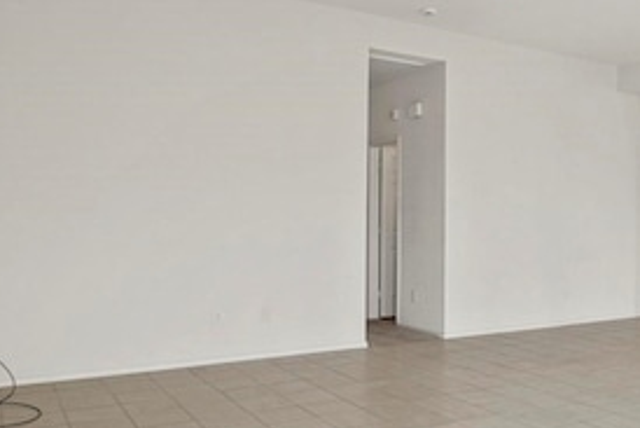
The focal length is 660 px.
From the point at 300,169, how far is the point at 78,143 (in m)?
1.65

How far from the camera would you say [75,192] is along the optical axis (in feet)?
16.7

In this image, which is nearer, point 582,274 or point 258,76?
point 258,76

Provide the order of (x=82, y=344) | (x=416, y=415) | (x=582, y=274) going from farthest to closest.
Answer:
(x=582, y=274), (x=82, y=344), (x=416, y=415)

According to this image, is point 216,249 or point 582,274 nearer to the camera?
point 216,249

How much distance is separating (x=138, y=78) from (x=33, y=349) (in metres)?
2.03

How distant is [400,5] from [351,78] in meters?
0.76

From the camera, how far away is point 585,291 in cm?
714

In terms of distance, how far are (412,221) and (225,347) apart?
2.45 metres

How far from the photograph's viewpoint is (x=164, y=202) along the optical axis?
17.4 ft

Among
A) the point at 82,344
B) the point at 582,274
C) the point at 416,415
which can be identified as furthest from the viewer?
the point at 582,274

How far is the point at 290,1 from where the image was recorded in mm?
5729

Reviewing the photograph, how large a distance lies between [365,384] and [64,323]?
2.13 metres

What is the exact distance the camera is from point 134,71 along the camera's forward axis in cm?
525

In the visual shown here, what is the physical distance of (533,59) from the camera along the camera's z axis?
270 inches

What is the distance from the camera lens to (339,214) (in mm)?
5929

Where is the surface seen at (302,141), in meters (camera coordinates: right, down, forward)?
(-0.11, -0.62, 5.77)

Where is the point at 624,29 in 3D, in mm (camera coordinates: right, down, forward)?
(2955, -1799, 6009)

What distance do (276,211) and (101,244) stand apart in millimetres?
1322

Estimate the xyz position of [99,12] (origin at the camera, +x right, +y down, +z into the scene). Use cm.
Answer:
(-152, -144, 516)

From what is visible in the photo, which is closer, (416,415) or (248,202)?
(416,415)

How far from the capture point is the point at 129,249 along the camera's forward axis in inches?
205

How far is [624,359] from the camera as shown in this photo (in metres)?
5.17
